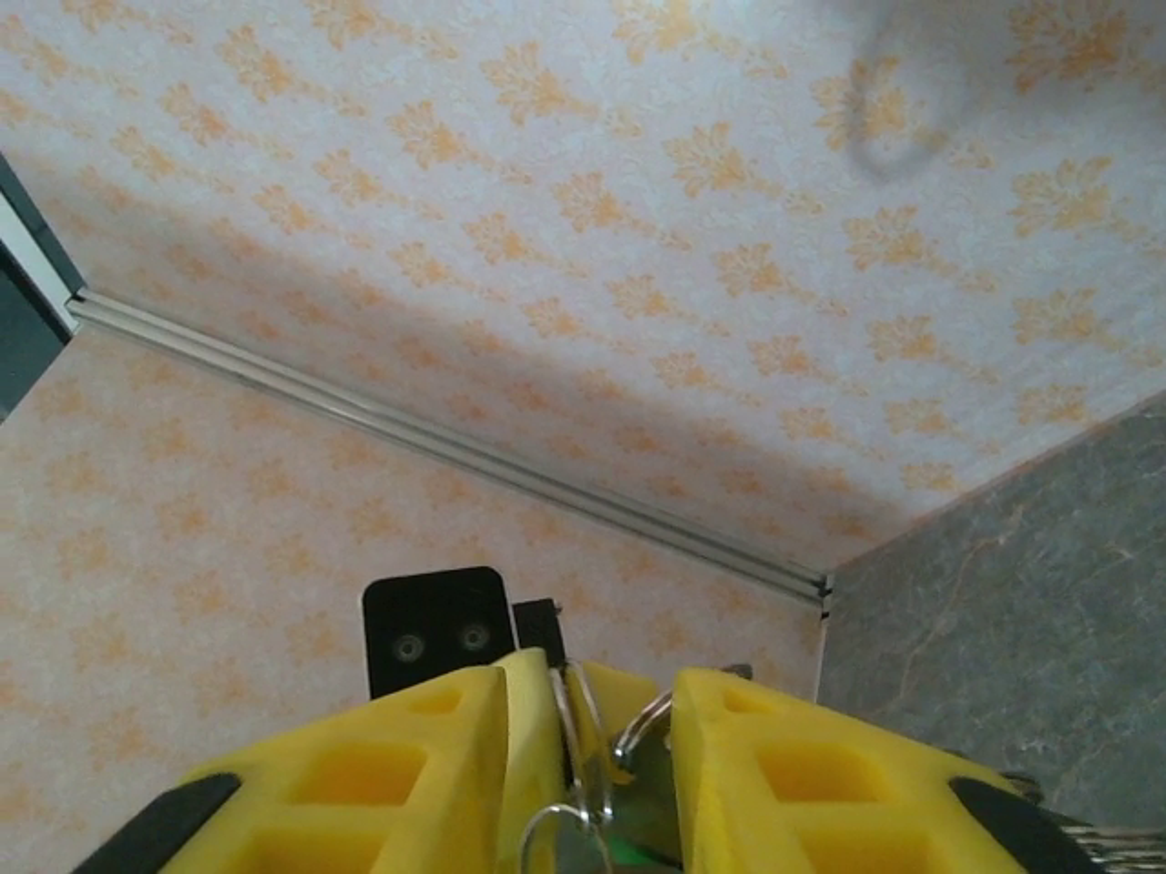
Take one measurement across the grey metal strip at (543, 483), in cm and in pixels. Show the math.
Real span ≈ 95.2 cm
Edge pixels: (73, 301), (820, 590)
Span in the image = √((820 - 73)² + (590 - 301)²) = 801 px
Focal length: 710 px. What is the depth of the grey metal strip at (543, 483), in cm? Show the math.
Distance from the camera = focal length · real span / span in the image = 710 · 95.2 / 801 = 84.4 cm
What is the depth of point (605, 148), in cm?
45.6
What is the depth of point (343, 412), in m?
0.843
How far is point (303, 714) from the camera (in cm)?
71.5
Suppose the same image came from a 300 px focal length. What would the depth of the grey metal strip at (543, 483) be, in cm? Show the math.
Distance from the camera = focal length · real span / span in the image = 300 · 95.2 / 801 = 35.7 cm
